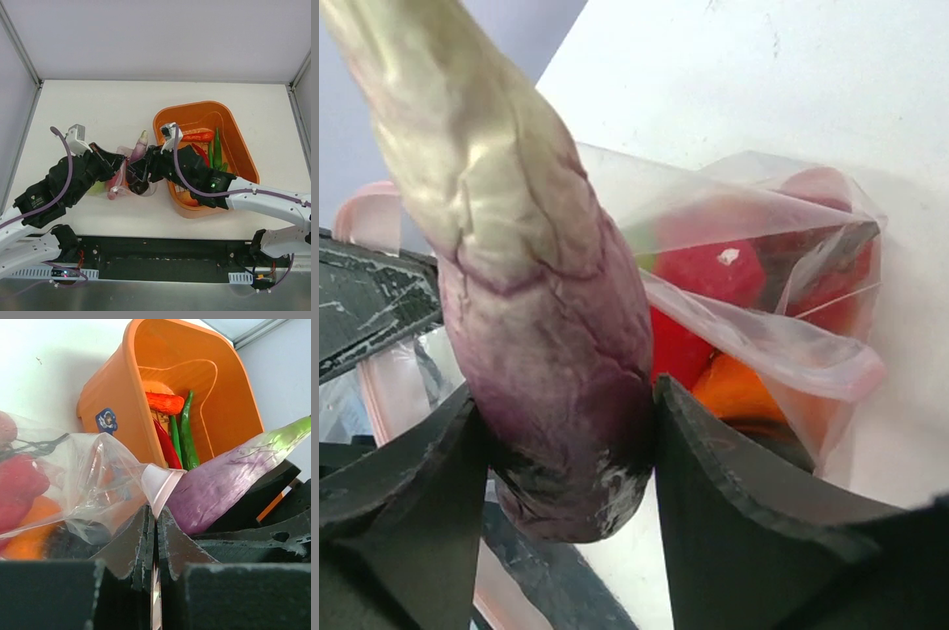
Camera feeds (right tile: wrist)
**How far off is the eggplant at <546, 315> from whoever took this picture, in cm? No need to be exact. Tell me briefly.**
The eggplant at <546, 315> sits 10cm from the camera.

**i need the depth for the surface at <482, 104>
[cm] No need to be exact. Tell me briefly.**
The surface at <482, 104> is at a depth of 8cm.

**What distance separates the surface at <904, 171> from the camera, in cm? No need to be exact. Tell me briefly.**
Seen from the camera, the surface at <904, 171> lies at a depth of 35cm.

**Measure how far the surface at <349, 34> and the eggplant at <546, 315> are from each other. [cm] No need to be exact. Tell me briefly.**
The direct distance between the surface at <349, 34> and the eggplant at <546, 315> works out to 5cm.

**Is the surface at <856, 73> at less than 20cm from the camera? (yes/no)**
No

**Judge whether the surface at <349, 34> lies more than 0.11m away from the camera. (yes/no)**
No

